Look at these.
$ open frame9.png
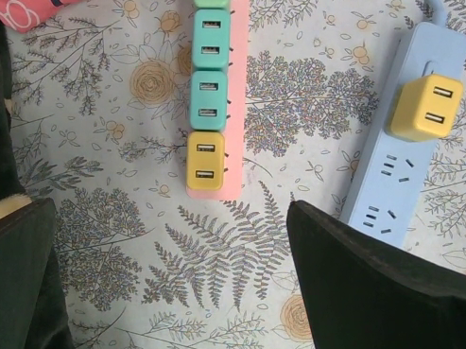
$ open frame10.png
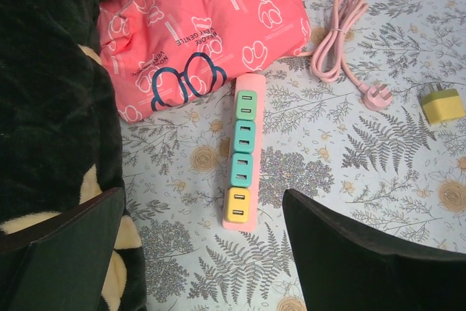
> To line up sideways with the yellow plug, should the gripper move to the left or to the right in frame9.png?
right
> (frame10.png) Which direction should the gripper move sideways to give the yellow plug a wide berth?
left
